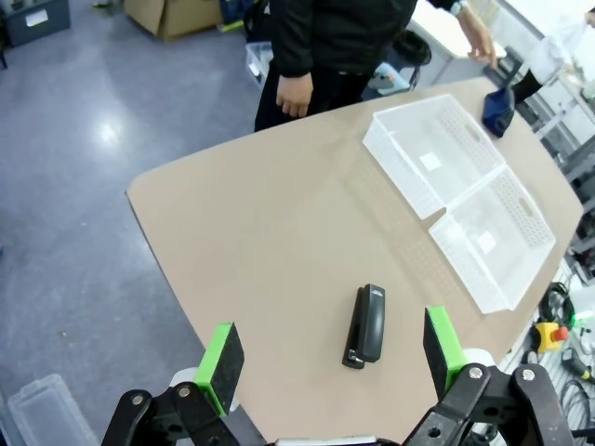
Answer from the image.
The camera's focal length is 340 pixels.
Q1. I want to know how far the black stapler is from the camera. Answer in a sentence.
A1. The black stapler sits about 42.5 cm away.

Q2. How long is the black stapler from one end to the other? Answer in a sentence.
A2. It's 12.0 cm long.

